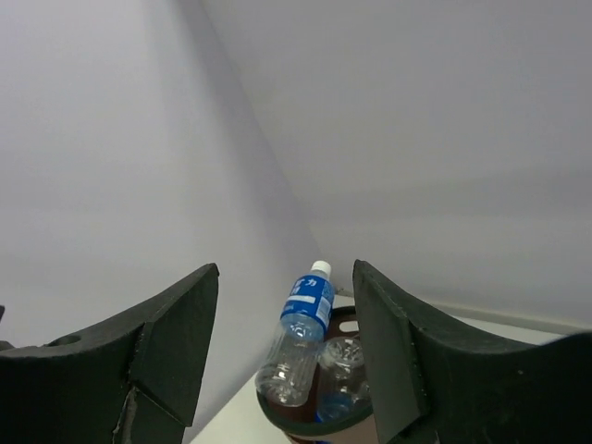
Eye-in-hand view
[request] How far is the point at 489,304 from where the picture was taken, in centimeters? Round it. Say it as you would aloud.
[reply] seventy-four centimetres
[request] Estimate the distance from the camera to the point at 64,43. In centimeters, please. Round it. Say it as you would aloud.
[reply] sixty-three centimetres
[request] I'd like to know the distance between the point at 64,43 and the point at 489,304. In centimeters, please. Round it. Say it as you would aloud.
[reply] ninety-four centimetres
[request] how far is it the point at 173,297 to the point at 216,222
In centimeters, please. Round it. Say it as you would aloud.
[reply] seventy-four centimetres
